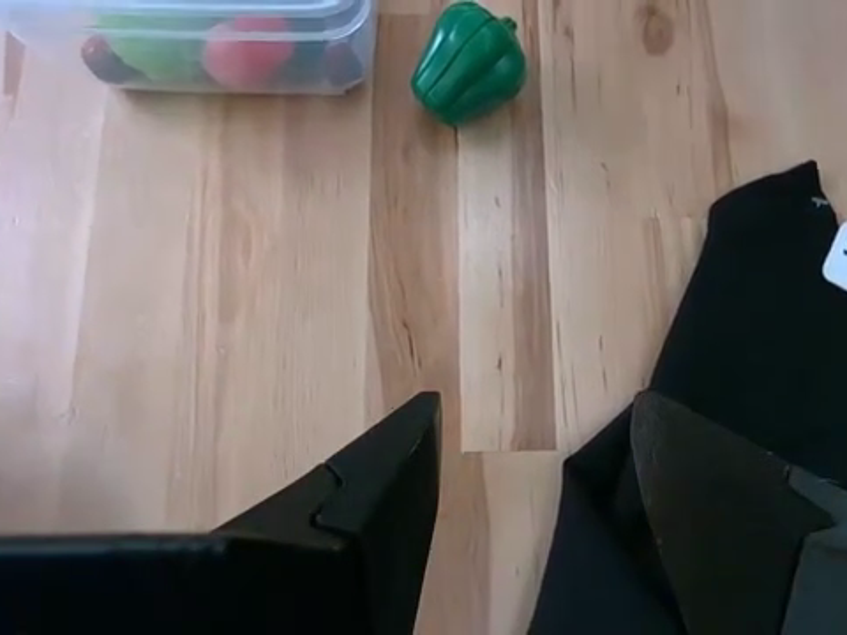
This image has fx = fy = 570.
After giving the photo a quarter turn to the right, is the gripper above or below the tupperware?

below

Taking leftward in the camera view as positive, is the sideways position of the small red tomato at (242, 62) minus that of the gripper positive or negative?

positive

